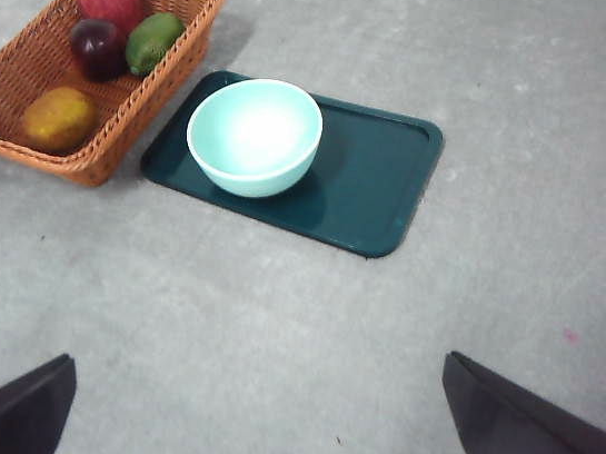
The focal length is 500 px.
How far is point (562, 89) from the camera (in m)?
0.501
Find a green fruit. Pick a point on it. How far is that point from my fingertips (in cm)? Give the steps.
Where the fingertips would meet: pixel (263, 369), depth ≈ 12.3 cm
Green fruit: pixel (152, 38), depth ≈ 51.8 cm
Forward = object depth - fingertip depth = 51.8 - 12.3 = 39.5 cm
Right of the fingertips ≈ -11.0 cm
Down from the fingertips ≈ -24.6 cm
Total distance = √(forward² + right² + down²) = √(39.5² + (-11.0)² + (-24.6)²) = 47.8 cm
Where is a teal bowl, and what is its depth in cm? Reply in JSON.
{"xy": [254, 134], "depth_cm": 48.9}
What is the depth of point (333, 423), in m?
0.357
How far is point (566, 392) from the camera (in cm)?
35.0
